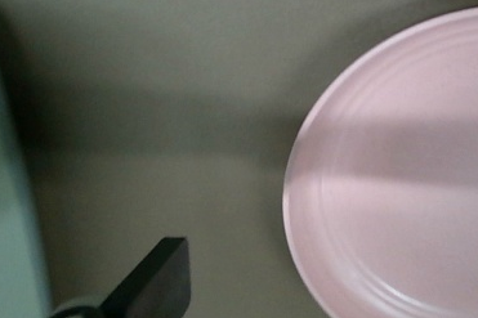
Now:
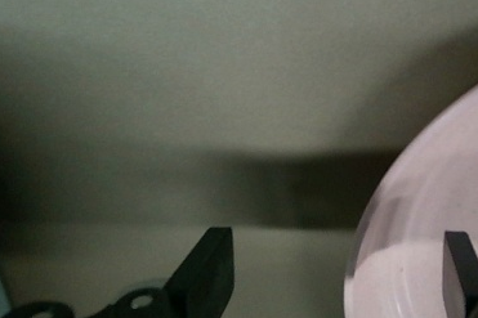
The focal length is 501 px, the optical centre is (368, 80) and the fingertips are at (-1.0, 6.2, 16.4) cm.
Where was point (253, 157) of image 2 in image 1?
[220, 102]
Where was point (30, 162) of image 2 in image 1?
[61, 100]
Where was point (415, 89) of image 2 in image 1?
[341, 54]
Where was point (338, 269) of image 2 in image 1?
[279, 189]
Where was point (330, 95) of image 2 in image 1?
[280, 57]
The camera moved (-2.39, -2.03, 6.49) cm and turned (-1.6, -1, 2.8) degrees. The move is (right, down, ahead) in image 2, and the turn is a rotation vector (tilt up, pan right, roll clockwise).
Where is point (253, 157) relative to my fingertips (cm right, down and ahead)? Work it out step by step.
Same point in image 1: (220, 102)
Lens distortion: small
With the camera's turn undone = (220, 102) rotated by (1.6, 1, -2.8) degrees = (231, 95)
Shift in y = 95 − 157 = -62 px
Pixels from centre = 95 − 80 = 15 px
Depth = (focal length × move down − pixels from centre × move ahead) ÷ shift = (501 × (-2.03) − 15 × 6.49) ÷ (-62) = (-1017.03 − 97.35) ÷ (-62) = -1114.38 ÷ (-62) = 18.0 cm
Right of the camera = (x − centre x) × depth ÷ focal length = (253 − 368) × 18.0 ÷ 501 = -4.1 cm
Down from the camera = (y − centre y) × depth ÷ focal length = (157 − 80) × 18.0 ÷ 501 = 2.8 cm
From the fingertips = (right, down, depth) − fingertips = (-4.1, 2.8, 18.0) − (-1.0, 6.2, 16.4) = (-3.1, -3.4, 1.6) cm
Would the fingertips close on that exact spot? no
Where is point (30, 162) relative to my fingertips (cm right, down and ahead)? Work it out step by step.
Same point in image 1: (61, 100)
Lens distortion: small
With the camera's turn undone = (61, 100) rotated by (1.6, 1, -2.8) degrees = (74, 100)
Shift in y = 100 − 162 = -62 px
Pixels from centre = 100 − 80 = 20 px
Depth = (focal length × move down − pixels from centre × move ahead) ÷ shift = (501 × (-2.03) − 20 × 6.49) ÷ (-62) = (-1017.03 − 129.8) ÷ (-62) = -1146.83 ÷ (-62) = 18.5 cm
Right of the camera ≈ -12.7 cm
Down from the camera ≈ 3.1 cm
From the fingertips = (right, down, depth) − fingertips = (-12.7, 3.1, 18.5) − (-1.0, 6.2, 16.4) = (-11.7, -3.1, 2.1) cm
Would the fingertips close on that exact spot? no
